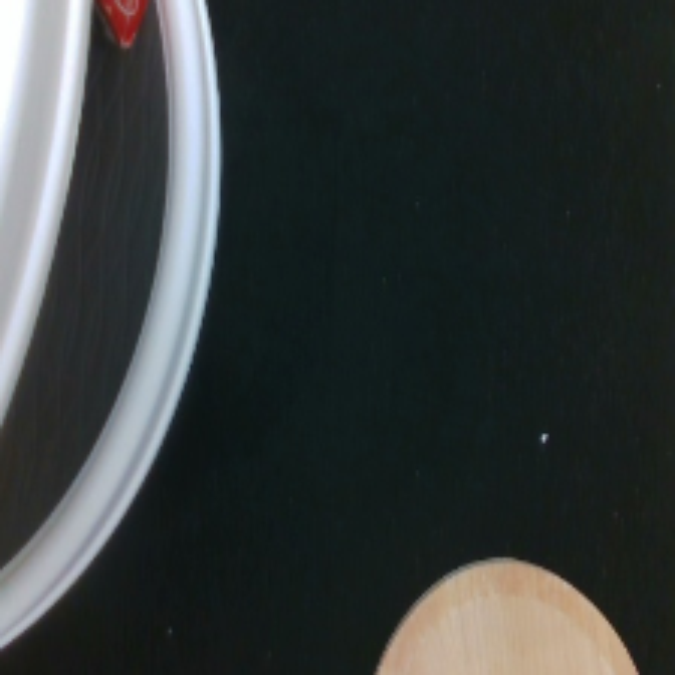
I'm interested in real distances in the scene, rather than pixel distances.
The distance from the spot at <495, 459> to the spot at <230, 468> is 4 in.
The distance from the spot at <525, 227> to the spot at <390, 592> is 4 in.
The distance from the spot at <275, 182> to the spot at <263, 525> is 4 in.
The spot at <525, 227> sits 12 in from the camera.
